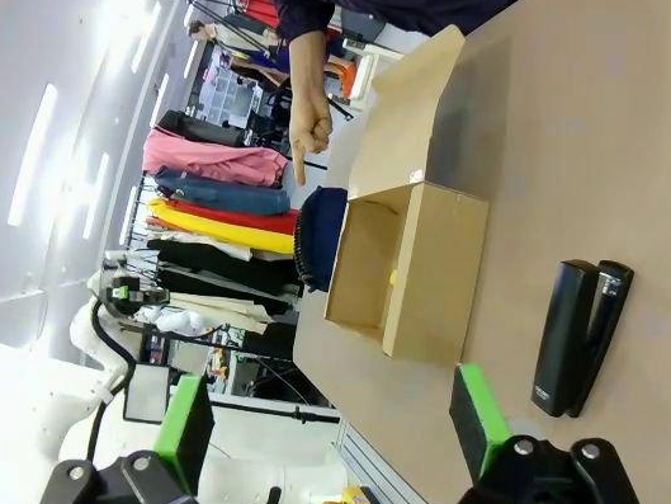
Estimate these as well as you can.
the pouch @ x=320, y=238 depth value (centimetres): 89
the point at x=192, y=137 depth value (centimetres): 219
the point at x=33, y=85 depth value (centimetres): 259
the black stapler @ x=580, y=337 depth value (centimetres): 28
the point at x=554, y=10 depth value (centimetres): 40
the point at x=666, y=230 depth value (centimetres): 26
